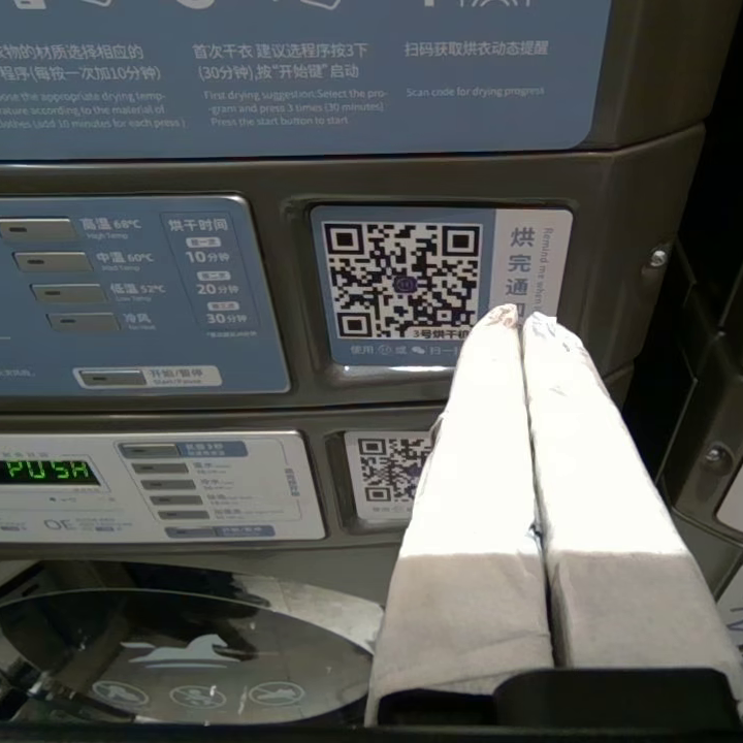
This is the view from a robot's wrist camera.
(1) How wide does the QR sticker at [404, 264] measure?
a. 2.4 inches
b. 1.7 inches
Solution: a
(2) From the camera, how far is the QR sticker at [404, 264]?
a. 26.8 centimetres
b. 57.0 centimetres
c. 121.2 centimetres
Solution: a
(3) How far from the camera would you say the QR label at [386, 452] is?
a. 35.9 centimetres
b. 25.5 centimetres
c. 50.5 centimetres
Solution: a
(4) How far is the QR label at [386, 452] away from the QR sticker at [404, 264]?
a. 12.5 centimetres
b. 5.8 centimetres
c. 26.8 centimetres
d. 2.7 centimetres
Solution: a
